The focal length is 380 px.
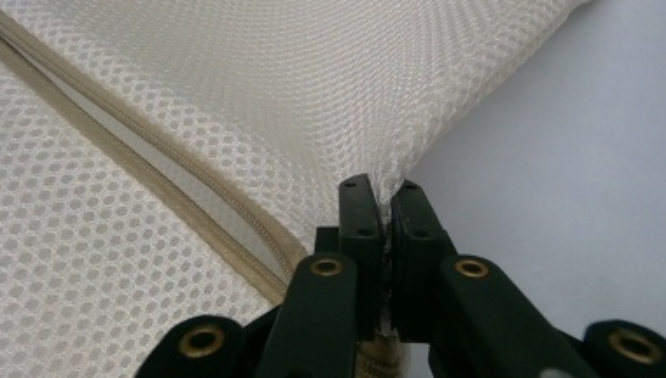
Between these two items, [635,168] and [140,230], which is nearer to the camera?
[140,230]

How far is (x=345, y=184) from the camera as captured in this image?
101 millimetres

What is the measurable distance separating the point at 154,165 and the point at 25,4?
11.4 centimetres

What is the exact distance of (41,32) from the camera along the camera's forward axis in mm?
167

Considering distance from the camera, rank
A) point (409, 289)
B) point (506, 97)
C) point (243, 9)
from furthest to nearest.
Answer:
point (243, 9), point (506, 97), point (409, 289)

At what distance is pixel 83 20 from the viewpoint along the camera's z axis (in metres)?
0.18

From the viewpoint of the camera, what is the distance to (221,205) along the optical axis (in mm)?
121

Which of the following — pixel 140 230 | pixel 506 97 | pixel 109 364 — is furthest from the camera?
pixel 506 97

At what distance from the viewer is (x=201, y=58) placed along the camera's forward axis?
0.18 meters

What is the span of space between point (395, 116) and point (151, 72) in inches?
3.77

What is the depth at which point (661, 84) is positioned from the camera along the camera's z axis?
0.545 ft

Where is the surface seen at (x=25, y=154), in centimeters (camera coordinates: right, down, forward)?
(-10.9, -1.2, 13.7)

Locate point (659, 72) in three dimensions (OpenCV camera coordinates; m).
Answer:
(0.150, -0.053, 0.170)

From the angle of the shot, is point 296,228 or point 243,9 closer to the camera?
point 296,228

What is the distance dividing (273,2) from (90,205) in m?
0.15

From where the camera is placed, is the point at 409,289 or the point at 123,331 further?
the point at 123,331

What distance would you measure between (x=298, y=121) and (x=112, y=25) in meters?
0.10

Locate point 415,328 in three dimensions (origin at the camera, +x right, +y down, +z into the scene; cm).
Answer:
(1.7, 2.8, 7.7)

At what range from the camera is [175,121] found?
0.13 metres

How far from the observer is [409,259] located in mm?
74

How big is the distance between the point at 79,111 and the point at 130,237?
0.07 meters

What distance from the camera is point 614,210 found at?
0.14 meters
